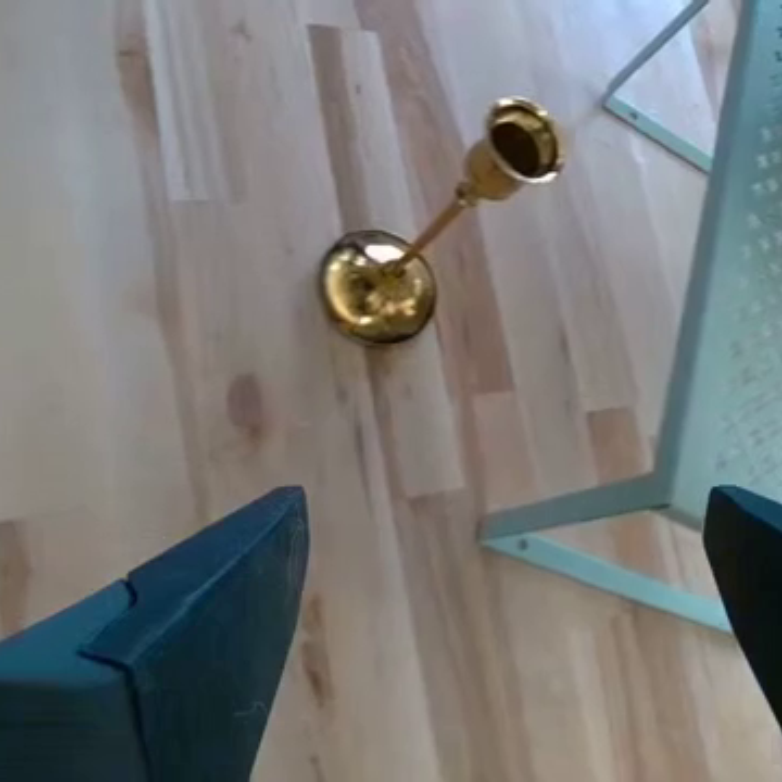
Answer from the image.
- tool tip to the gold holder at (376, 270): 28 centimeters
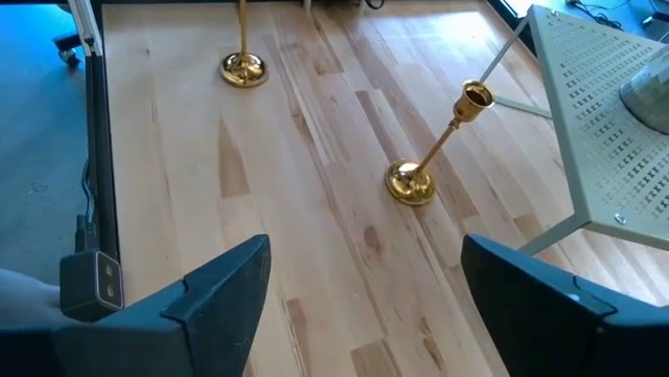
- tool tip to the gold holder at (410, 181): 32 centimeters
